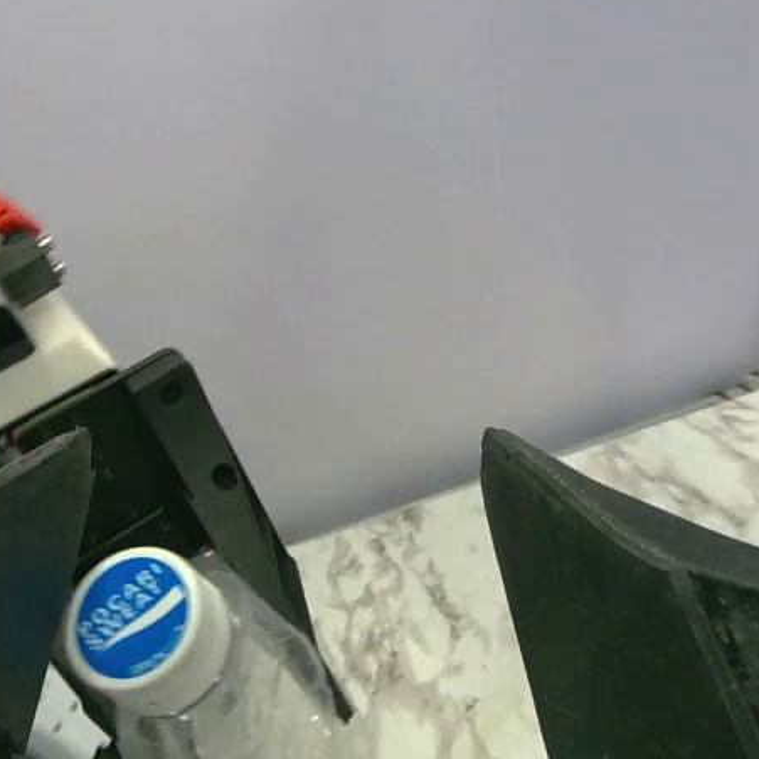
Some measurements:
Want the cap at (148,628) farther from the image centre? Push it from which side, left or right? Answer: right
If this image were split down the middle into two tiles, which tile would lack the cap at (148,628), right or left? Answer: right
